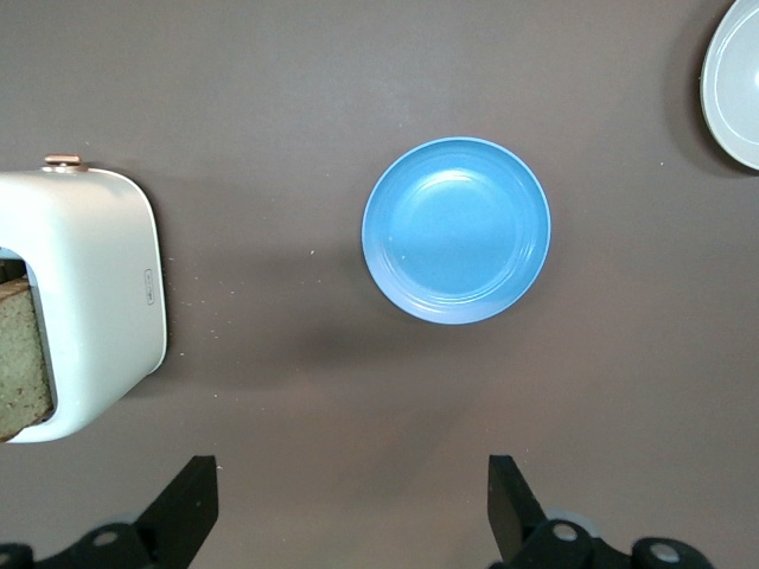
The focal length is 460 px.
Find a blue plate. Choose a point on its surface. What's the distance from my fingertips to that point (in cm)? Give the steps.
Where the fingertips would meet: pixel (354, 463), depth ≈ 16.4 cm
Blue plate: pixel (457, 230), depth ≈ 49.9 cm
Ahead = object depth - fingertip depth = 49.9 - 16.4 = 33.5 cm
Right of the fingertips ≈ 9.0 cm
Down from the fingertips ≈ -12.6 cm
Total distance = sqrt(ahead^2 + right^2 + down^2) = sqrt(33.5^2 + 9.0^2 + (-12.6)^2) = 36.9 cm
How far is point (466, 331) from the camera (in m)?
0.537
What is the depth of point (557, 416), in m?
0.568
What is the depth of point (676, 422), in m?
0.574
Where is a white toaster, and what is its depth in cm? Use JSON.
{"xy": [83, 308], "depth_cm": 36.9}
